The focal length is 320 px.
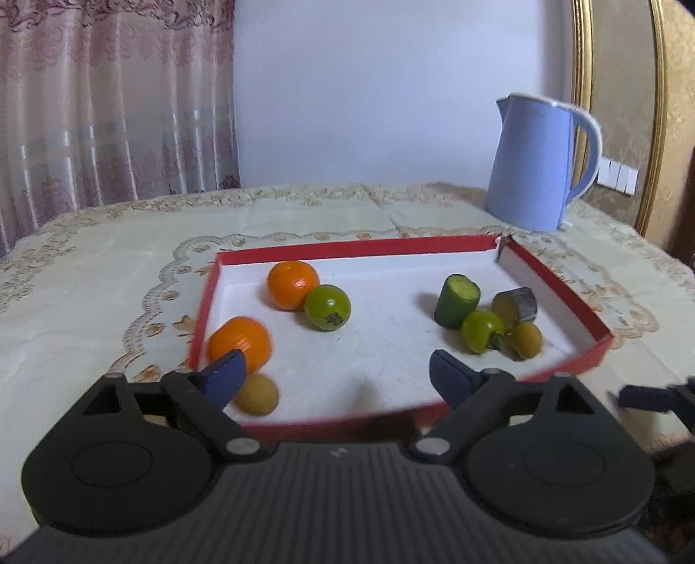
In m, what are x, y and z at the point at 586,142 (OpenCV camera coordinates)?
(0.765, -0.414, 0.728)

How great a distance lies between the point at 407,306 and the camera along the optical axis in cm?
27.9

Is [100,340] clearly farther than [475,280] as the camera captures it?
No

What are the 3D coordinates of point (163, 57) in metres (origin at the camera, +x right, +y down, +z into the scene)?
(-0.557, -0.686, 0.734)

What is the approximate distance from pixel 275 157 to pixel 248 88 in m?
0.30

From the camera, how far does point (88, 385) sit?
176mm

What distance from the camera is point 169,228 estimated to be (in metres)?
0.42

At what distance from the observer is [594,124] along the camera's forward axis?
0.37 metres

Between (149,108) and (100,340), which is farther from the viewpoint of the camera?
(149,108)

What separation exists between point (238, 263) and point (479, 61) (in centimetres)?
103.0

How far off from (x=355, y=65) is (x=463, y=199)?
2.315 feet

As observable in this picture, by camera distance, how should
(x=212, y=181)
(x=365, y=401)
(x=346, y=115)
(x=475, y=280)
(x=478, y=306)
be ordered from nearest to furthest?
(x=365, y=401)
(x=478, y=306)
(x=475, y=280)
(x=346, y=115)
(x=212, y=181)

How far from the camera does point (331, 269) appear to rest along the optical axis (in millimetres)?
313

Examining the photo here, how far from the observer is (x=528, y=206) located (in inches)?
18.41

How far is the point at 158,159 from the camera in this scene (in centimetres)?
84.5

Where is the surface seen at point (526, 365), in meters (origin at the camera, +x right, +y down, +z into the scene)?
(0.145, 0.070, 0.217)

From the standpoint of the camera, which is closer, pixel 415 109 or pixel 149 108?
pixel 149 108

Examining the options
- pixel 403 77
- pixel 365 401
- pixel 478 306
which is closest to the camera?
pixel 365 401

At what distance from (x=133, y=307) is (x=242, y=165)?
1.10 metres

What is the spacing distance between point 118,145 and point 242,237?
26.15 inches

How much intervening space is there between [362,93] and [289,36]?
35.6cm

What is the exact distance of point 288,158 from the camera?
1.17 metres

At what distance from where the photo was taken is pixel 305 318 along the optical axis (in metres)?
0.26
